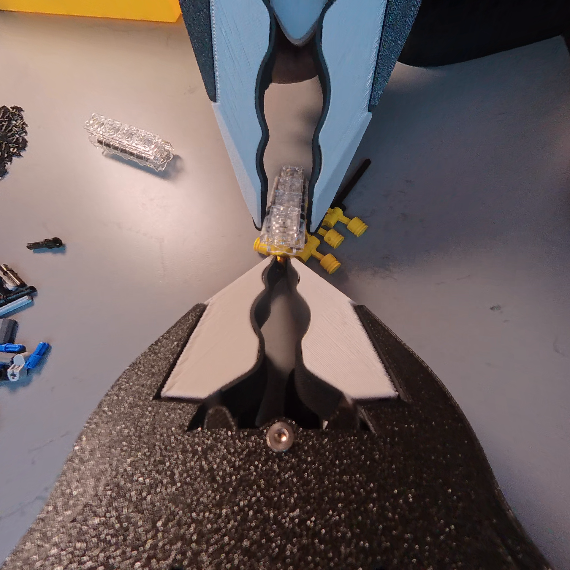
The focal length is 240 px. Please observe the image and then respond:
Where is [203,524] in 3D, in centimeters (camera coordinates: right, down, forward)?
(-1.4, 4.0, 4.0)

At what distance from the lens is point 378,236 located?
0.16 metres

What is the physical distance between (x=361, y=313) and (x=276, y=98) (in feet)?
0.69

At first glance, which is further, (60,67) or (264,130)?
(60,67)

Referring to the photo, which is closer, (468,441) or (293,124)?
(468,441)

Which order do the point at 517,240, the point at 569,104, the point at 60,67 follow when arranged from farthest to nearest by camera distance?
the point at 60,67, the point at 569,104, the point at 517,240

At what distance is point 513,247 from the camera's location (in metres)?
0.15

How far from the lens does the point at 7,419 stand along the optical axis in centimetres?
14.3

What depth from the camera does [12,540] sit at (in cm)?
12.4

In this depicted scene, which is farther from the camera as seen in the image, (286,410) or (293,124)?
(293,124)

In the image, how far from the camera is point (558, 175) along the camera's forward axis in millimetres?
163

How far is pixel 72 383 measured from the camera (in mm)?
147

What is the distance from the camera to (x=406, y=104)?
0.19 metres

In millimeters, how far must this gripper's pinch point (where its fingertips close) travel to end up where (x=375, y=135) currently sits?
128

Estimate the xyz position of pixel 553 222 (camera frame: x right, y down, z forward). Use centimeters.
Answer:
(17.3, -4.0, 15.4)

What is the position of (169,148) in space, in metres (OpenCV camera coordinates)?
(-0.091, -0.108, 0.189)

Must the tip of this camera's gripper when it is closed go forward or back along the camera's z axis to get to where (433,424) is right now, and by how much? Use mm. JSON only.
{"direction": "back", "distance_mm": 94}

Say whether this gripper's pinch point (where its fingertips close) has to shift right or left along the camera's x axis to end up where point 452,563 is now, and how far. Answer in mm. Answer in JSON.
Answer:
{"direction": "right", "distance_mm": 26}

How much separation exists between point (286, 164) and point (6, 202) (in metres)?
0.23

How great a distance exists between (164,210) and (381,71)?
15.8cm

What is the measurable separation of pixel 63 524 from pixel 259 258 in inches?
5.40

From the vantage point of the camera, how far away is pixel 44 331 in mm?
158

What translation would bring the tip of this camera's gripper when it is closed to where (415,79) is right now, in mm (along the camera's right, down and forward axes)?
(110, -158, 48)

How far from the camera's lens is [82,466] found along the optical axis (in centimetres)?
5.0

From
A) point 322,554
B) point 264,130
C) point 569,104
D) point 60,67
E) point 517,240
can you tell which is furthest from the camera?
point 60,67

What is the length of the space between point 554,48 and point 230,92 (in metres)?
0.28

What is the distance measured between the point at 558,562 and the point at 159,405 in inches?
7.27
